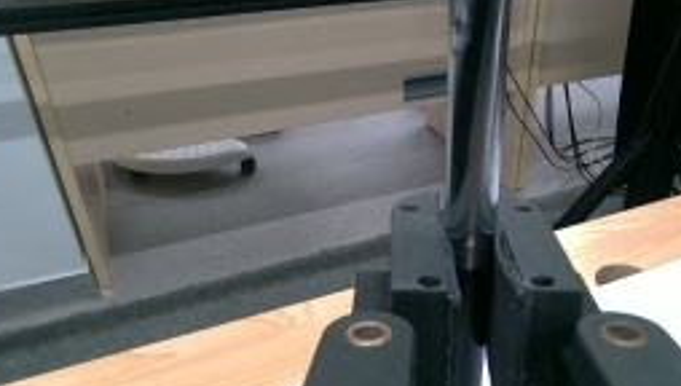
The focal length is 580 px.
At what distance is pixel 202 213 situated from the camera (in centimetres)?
172.7

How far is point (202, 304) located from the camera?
1.373m

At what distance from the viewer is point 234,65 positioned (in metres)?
1.313

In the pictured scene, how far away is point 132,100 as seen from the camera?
128.1 centimetres

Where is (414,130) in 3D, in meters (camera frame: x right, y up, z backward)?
(0.281, 0.235, -2.171)

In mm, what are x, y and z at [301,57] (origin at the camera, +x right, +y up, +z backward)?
(-84, 308, -1351)

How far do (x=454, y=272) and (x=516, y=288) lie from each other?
0.054 ft

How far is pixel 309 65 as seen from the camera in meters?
1.368

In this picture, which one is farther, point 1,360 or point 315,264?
point 315,264

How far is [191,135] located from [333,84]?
34.8cm

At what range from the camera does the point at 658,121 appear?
1370 mm

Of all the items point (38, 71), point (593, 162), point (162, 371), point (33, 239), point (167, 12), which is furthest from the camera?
point (593, 162)

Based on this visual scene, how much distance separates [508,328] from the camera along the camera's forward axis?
0.082 m

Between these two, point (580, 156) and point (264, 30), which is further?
point (580, 156)

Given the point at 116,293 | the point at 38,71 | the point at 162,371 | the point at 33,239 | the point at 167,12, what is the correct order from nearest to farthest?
the point at 162,371 < the point at 167,12 < the point at 38,71 < the point at 33,239 < the point at 116,293

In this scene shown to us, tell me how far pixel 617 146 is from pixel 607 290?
4.032 ft

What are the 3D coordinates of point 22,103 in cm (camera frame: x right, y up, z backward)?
(-60.0, 17.0, -118.0)

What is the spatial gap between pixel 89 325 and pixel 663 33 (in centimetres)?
146.4

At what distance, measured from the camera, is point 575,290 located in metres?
0.075

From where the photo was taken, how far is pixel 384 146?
205.7 centimetres

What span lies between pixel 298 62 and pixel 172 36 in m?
0.274

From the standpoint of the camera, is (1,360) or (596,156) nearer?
(1,360)

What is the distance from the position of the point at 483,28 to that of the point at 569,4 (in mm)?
1612
